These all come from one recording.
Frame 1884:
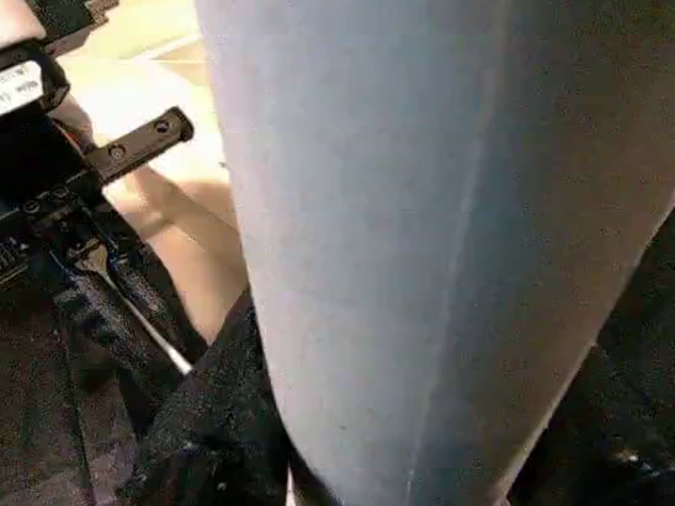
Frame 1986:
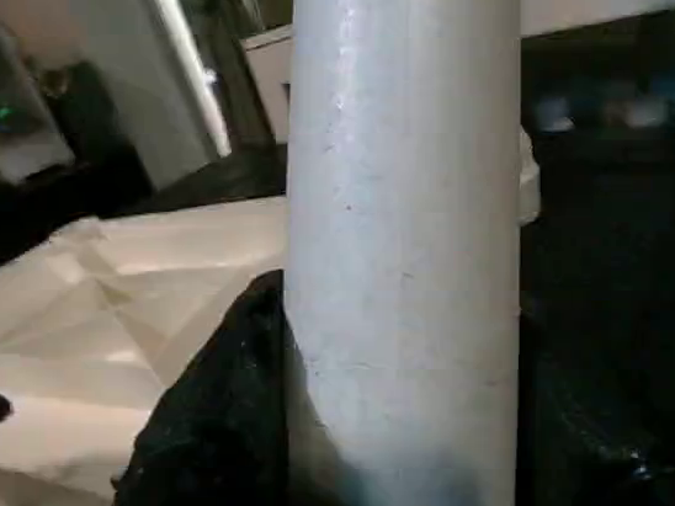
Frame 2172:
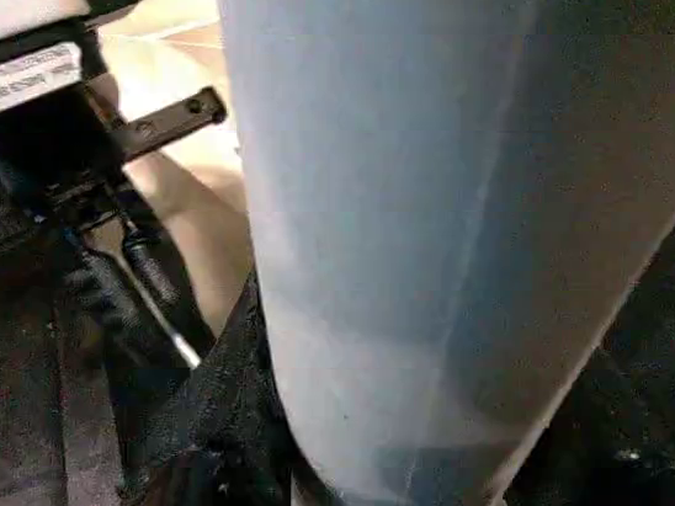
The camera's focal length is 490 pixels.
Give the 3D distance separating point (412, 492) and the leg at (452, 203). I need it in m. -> 0.049 m
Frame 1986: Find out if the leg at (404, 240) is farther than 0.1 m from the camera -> no
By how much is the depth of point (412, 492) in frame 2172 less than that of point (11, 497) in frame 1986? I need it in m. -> 0.162 m
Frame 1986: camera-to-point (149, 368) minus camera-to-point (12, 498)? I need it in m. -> 0.055 m
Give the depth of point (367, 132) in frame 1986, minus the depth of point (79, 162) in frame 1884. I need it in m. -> -0.122 m
